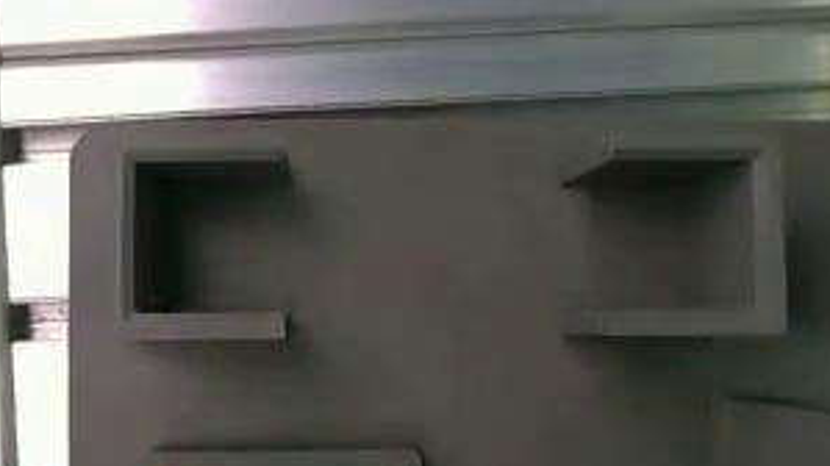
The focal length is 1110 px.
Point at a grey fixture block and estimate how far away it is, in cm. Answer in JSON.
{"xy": [192, 201], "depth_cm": 24.3}
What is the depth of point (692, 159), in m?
0.207
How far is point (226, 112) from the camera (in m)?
0.250
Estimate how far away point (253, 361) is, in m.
0.242
